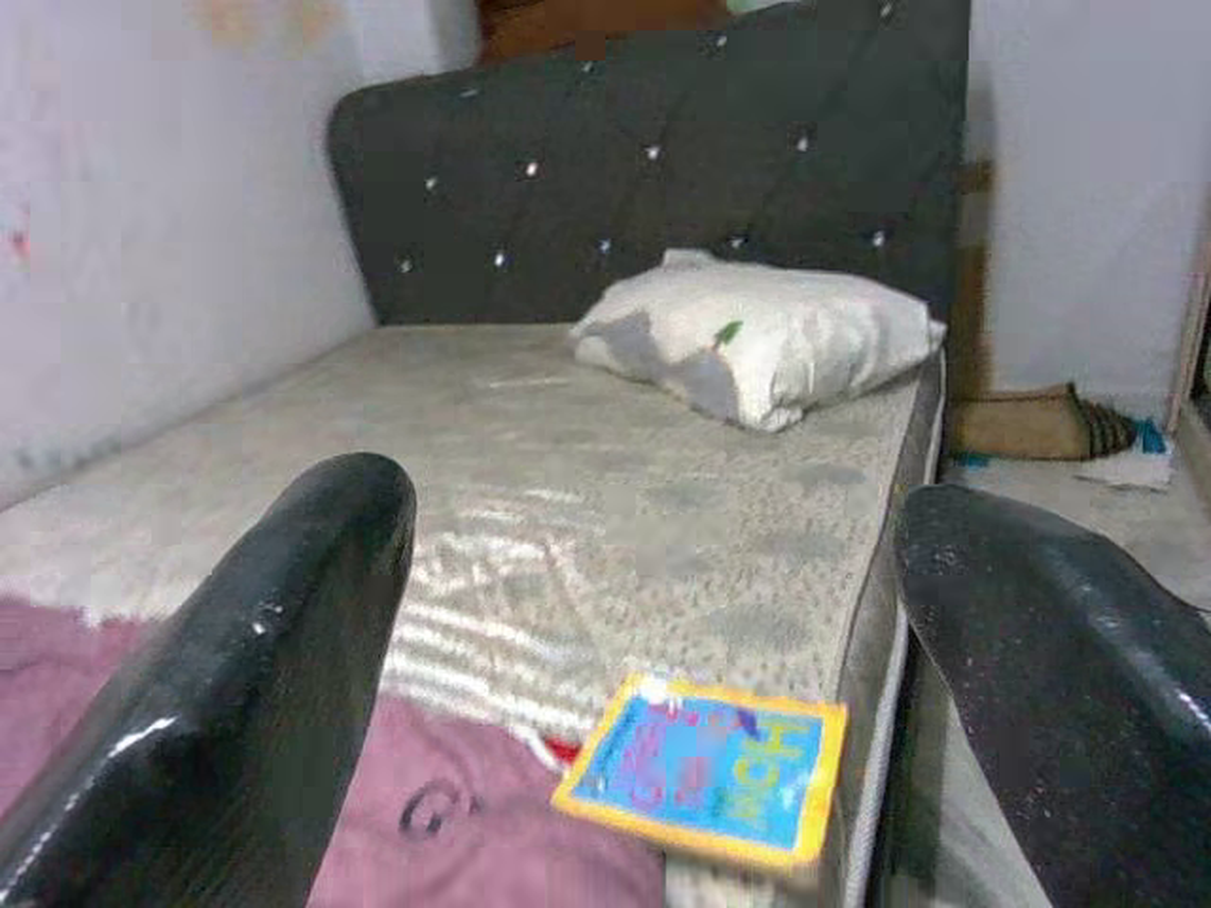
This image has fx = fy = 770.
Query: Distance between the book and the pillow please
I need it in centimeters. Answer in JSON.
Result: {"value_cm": 68.3}
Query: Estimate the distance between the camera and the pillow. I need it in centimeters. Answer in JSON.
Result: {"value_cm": 110.3}
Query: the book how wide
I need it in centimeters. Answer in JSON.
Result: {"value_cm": 18.2}
